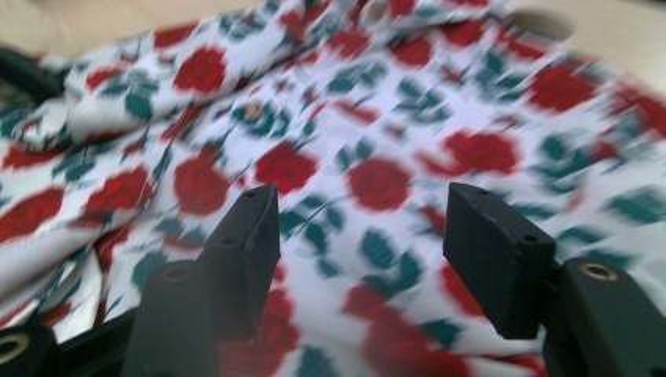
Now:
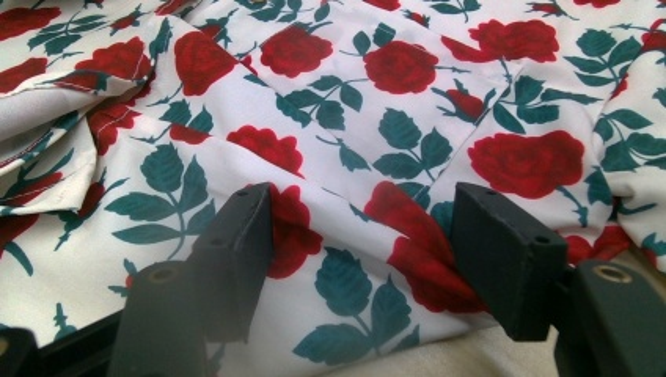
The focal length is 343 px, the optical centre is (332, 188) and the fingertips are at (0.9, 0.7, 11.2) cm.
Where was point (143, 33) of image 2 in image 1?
[148, 160]
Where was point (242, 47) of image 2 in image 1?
[237, 166]
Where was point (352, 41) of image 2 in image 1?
[337, 156]
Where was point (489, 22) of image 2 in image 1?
[456, 134]
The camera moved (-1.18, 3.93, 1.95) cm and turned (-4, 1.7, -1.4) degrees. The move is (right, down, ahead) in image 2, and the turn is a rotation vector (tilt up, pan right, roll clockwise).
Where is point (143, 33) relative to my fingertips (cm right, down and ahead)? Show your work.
In image 1: (148, 160)
Lens distortion: small
Corrected for the turn = (148, 160) rotated by (4, -1.7, 1.4) degrees = (134, 130)
Shift in y = 130 - 33 = 97 px
Pixels from centre = 130 - 188 = -58 px
Depth = (focal length · move down - pixels from centre · move ahead) / shift = (343 · 3.93 - (-58) · 1.95) / 97 = (1347.99 - (-113.1)) / 97 = 1461.09 / 97 = 15.1 cm
Right of the camera = (x - centre x) · depth / focal length = (143 - 332) · 15.1 / 343 = -8.3 cm
Down from the camera = (y - centre y) · depth / focal length = (33 - 188) · 15.1 / 343 = -6.8 cm
From the fingertips = (right, down, depth) - fingertips = (-8.3, -6.8, 15.1) - (0.9, 0.7, 11.2) = (-9.2, -7.5, 3.9) cm
Between the fingers? no
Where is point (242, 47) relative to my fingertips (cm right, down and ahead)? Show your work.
In image 1: (237, 166)
Lens distortion: small
Corrected for the turn = (237, 166) rotated by (4, -1.7, 1.4) degrees = (226, 139)
Shift in y = 139 - 47 = 92 px
Pixels from centre = 139 - 188 = -49 px
Depth = (focal length · move down - pixels from centre · move ahead) / shift = (343 · 3.93 - (-49) · 1.95) / 92 = (1347.99 - (-95.55)) / 92 = 1443.54 / 92 = 15.7 cm
Right of the camera = (x - centre x) · depth / focal length = (242 - 332) · 15.7 / 343 = -4.1 cm
Down from the camera = (y - centre y) · depth / focal length = (47 - 188) · 15.7 / 343 = -6.5 cm
From the fingertips = (right, down, depth) - fingertips = (-4.1, -6.5, 15.7) - (0.9, 0.7, 11.2) = (-5.0, -7.2, 4.5) cm
Between the fingers? no
